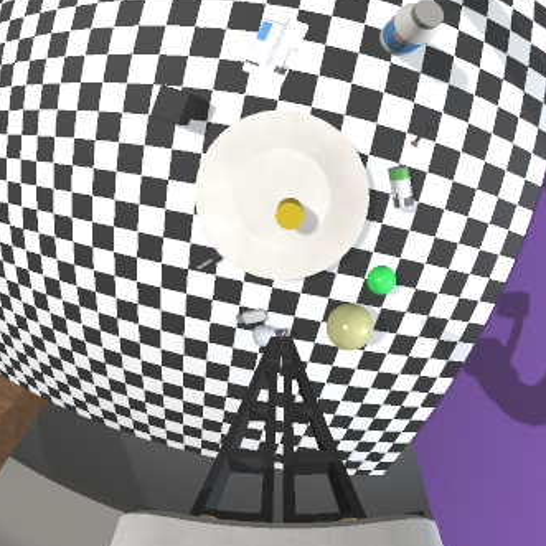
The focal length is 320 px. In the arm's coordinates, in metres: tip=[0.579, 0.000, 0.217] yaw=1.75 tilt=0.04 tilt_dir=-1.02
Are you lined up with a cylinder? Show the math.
Cylinder: at (289, 213)
Where the gripper would land: (290, 219)
Gap right in the picture ≈ -0.002 m
Gap up in the picture ≈ 0.007 m
Picture right, in the arm's axes = (cos(yaw), sin(yaw)) = (cos(1.75), sin(1.75)) = (-0.178, 0.984)
Picture up, in the arm's axes = (-sin(yaw), cos(yaw)) = (-0.984, -0.178)
Move = gap right × picture right + gap up × picture up = -0.002 × (-0.178, 0.984) + 0.007 × (-0.984, -0.178) = (-0.007, -0.003) m
New position = tip + move = (0.579, 0.000) + (-0.007, -0.003) = (0.572, -0.003) m
Length of the move = √((-0.007)² + (-0.003)²) = 0.008 m
Lined up (within 0.02 m)? 0.008 < 0.02, so yes
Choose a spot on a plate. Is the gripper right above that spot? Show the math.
Plate: at (273, 175)
Where the gripper would land: (290, 219)
Gap right in the picture ≈ -0.024 m
Gap up in the picture ≈ 0.048 m
Picture right, in the arm's axes = (cos(yaw), sin(yaw)) = (cos(1.75), sin(1.75)) = (-0.178, 0.984)
Picture up, in the arm's axes = (-sin(yaw), cos(yaw)) = (-0.984, -0.178)
Move = gap right × picture right + gap up × picture up = -0.024 × (-0.178, 0.984) + 0.048 × (-0.984, -0.178) = (-0.043, -0.032) m
New position = tip + move = (0.579, 0.000) + (-0.043, -0.032) = (0.536, -0.032) m
Length of the move = √((-0.043)² + (-0.032)²) = 0.054 m
Lined up (within 0.02 m)? 0.054 ≥ 0.02, so no
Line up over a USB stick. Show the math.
USB stick: at (251, 315)
Where the gripper would land: (290, 219)
Gap right in the picture ≈ -0.054 m
Gap up in the picture ≈ -0.154 m
Picture right, in the arm's axes = (cos(yaw), sin(yaw)) = (cos(1.75), sin(1.75)) = (-0.178, 0.984)
Picture up, in the arm's axes = (-sin(yaw), cos(yaw)) = (-0.984, -0.178)
Move = gap right × picture right + gap up × picture up = -0.054 × (-0.178, 0.984) + (-0.154) × (-0.984, -0.178) = (0.161, -0.026) m
New position = tip + move = (0.579, 0.000) + (0.161, -0.026) = (0.740, -0.026) m
Length of the move = √(0.161² + (-0.026)²) = 0.163 m
Lined up already (within 0.02 m)? 0.163 ≥ 0.02, so no
